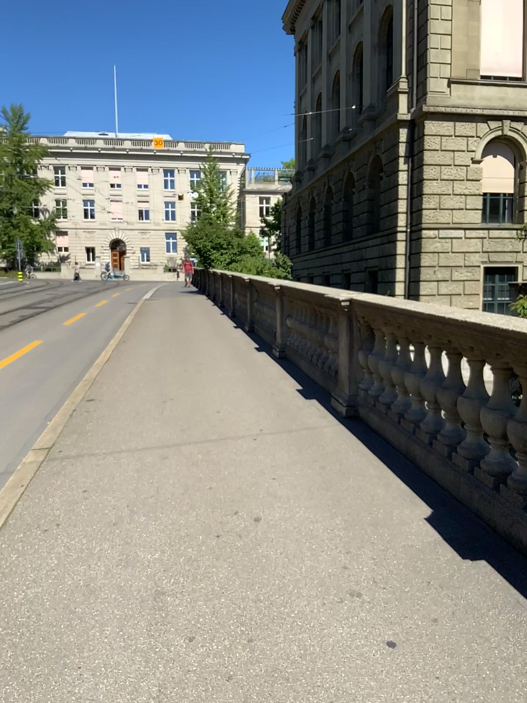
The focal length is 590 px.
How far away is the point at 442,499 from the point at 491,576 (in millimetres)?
809

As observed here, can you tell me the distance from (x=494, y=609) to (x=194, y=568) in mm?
1290

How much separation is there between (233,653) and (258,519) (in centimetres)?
109

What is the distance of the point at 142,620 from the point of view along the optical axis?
2352 millimetres

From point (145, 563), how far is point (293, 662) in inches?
38.7

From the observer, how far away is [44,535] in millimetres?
3113

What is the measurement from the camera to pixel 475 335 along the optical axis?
9.91 feet

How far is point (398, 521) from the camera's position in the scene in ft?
10.2

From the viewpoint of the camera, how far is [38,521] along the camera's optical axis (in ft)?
10.7

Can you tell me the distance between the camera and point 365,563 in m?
2.71

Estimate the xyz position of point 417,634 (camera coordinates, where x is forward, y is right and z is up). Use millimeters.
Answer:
(2203, 569, -1062)

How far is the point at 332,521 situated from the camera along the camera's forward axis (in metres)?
3.14

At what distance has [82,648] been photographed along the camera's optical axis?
2205 millimetres

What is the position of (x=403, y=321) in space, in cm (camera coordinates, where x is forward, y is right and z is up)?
(395, 93, 19)

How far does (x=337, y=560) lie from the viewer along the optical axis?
9.00 ft

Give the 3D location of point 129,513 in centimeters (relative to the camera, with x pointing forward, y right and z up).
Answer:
(336, -77, -93)
